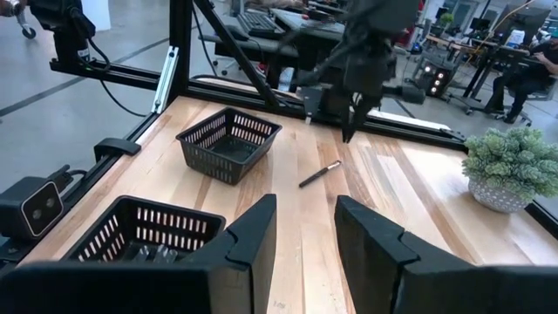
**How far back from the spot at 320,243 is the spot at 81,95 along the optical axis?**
roughly 2053 mm

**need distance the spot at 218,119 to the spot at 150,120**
roughly 143 mm

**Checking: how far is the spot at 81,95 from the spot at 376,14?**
roughly 2801 mm

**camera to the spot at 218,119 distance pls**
roughly 500 mm

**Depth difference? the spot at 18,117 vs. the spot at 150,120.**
roughly 1437 mm

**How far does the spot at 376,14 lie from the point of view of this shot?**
roughly 312 mm

